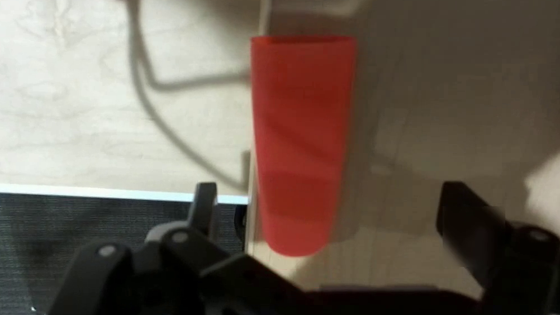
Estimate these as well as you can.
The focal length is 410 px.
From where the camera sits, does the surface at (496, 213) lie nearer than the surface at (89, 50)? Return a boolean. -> true
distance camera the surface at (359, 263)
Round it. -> ~24 centimeters
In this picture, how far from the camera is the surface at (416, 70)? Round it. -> ~19 centimeters
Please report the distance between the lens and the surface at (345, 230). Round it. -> ~22 centimeters
